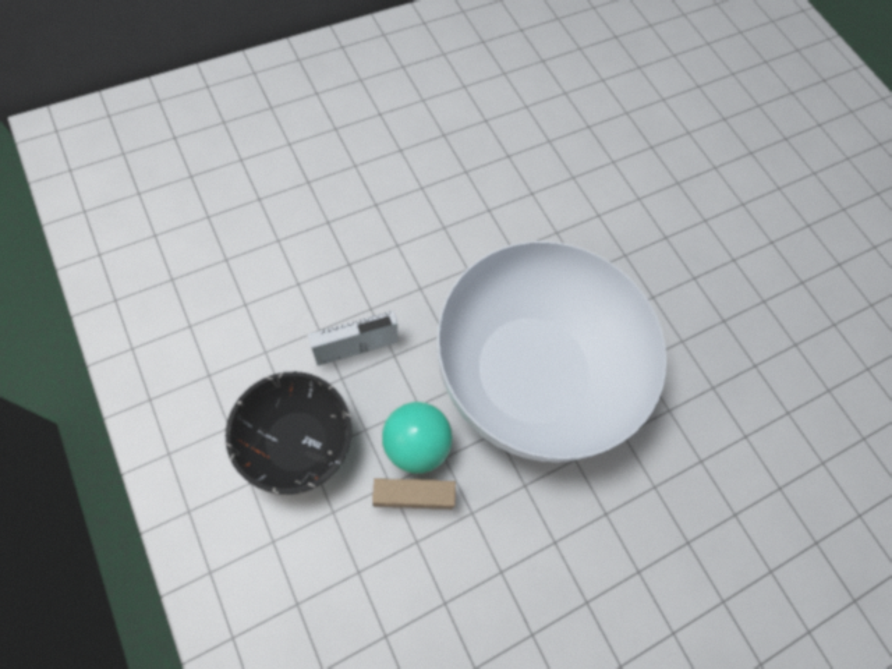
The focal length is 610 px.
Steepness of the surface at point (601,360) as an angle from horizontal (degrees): 33
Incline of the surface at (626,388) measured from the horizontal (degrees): 50
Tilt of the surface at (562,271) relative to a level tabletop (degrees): 65
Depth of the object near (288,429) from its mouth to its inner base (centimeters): 4.1
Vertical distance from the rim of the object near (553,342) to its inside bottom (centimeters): 6.6
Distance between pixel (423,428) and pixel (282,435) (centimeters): 12.5
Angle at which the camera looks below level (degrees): 67
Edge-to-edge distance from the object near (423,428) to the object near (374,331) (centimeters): 6.3
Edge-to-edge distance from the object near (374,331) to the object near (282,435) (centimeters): 2.0
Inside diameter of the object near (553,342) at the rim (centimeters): 18.0
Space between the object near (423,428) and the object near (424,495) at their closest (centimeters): 0.5
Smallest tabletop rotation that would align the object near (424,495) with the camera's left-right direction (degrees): 1
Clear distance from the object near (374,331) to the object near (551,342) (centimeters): 3.5
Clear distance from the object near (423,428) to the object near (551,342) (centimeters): 1.1
